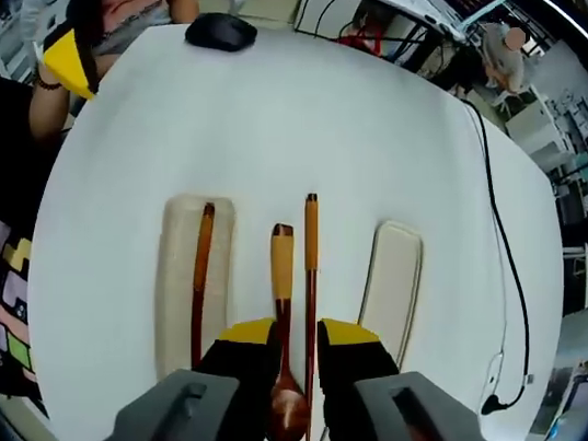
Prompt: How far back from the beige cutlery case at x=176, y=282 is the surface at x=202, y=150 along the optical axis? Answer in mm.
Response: Approximately 32 millimetres

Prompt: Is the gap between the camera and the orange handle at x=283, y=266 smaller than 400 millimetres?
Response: Yes

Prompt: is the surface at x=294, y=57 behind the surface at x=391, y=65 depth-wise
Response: No

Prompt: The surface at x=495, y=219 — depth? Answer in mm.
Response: Approximately 250 millimetres

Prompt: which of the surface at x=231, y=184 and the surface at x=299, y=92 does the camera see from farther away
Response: The surface at x=299, y=92

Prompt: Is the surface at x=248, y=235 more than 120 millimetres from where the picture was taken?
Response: Yes

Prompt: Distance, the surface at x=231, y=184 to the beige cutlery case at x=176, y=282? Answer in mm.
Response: Approximately 87 millimetres

